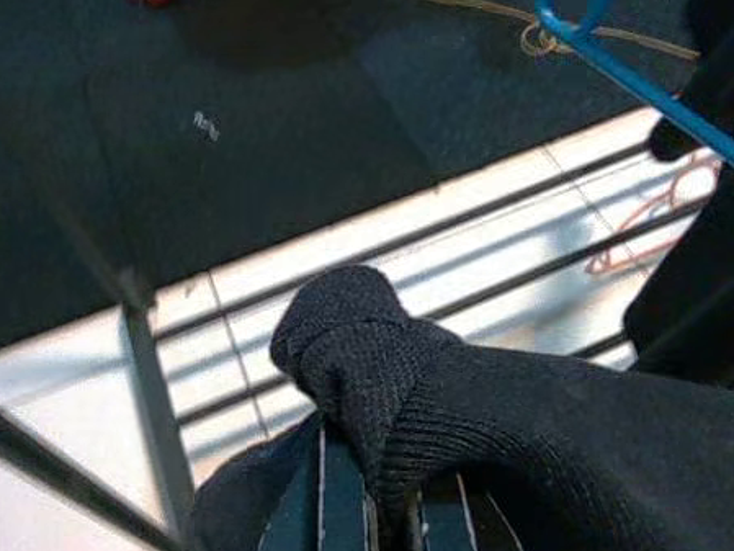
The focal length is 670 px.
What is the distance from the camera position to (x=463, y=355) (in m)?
0.09

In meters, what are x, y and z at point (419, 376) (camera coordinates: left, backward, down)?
(-0.007, -0.086, 0.013)

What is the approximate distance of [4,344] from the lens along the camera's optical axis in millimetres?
883

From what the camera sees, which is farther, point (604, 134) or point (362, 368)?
point (604, 134)

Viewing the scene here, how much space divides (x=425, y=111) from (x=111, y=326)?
59.1cm

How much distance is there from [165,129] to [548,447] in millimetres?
1076

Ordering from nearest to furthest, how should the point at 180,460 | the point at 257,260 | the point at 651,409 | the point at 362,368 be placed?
1. the point at 362,368
2. the point at 651,409
3. the point at 180,460
4. the point at 257,260

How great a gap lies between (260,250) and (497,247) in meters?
0.35

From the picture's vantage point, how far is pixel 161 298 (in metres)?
0.93

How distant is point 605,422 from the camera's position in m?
0.10

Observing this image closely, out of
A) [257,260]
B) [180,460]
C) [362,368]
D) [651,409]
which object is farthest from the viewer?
[257,260]

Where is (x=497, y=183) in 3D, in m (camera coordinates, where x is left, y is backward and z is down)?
(-0.198, -1.018, -0.140)

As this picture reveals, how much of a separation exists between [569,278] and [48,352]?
738mm

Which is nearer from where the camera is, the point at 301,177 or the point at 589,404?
the point at 589,404

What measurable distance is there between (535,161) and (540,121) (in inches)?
2.93

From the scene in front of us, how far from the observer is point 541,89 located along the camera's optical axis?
1.10m

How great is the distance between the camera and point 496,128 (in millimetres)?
1058

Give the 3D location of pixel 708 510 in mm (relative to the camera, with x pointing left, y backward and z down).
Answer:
(-52, -105, 36)

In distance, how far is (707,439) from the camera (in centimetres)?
11.6

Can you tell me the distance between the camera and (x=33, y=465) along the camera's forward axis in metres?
0.34

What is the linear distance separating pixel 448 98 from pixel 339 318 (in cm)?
104.5

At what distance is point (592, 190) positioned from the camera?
101.9cm
